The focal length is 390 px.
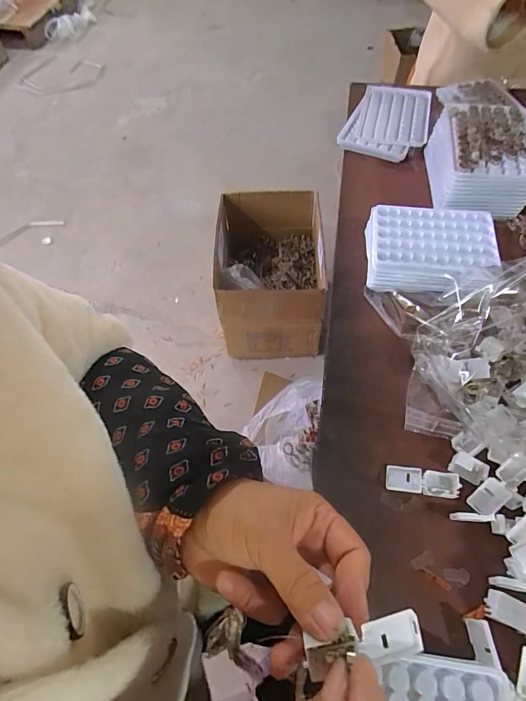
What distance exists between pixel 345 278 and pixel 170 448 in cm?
25.4

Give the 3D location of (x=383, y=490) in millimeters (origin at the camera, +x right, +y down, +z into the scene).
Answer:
(98, 114, 308)

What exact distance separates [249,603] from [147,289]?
1.36 meters

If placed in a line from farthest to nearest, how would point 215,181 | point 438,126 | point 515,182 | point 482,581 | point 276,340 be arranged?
point 215,181 → point 276,340 → point 438,126 → point 515,182 → point 482,581

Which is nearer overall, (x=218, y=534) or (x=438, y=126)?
(x=218, y=534)

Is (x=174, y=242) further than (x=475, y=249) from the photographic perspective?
Yes

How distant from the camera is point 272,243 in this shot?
1.26m

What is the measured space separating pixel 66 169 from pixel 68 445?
1.94 meters

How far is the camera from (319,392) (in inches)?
28.92

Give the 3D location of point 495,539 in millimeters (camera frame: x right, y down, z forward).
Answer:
(177, 143, 282)

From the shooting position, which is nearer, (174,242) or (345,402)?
(345,402)

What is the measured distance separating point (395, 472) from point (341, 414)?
0.216 ft

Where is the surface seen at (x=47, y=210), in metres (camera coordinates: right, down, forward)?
(-0.875, -0.574, 1.643)

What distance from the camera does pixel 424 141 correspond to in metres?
0.49

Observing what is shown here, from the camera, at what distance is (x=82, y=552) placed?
0.727 feet

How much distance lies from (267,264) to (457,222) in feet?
2.75

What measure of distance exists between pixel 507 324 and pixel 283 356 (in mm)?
822

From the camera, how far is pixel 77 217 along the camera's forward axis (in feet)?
5.14

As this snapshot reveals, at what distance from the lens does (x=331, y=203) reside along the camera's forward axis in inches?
62.70

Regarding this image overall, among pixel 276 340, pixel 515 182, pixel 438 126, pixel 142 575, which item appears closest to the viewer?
pixel 142 575

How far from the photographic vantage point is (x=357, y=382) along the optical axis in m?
0.36

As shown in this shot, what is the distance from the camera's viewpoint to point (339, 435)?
0.33 m

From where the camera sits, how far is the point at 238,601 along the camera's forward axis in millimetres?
211
